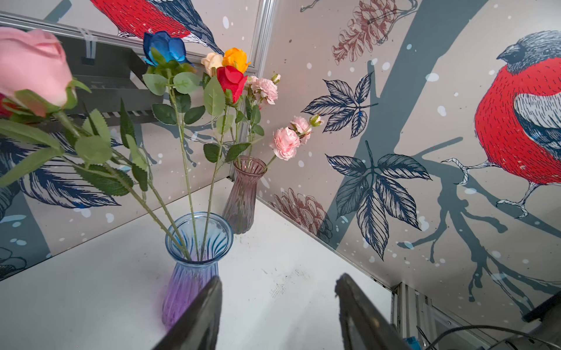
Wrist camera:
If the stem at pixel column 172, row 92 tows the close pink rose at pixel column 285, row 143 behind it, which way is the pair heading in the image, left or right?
left
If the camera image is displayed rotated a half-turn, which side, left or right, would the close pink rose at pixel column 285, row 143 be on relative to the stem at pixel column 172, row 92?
left
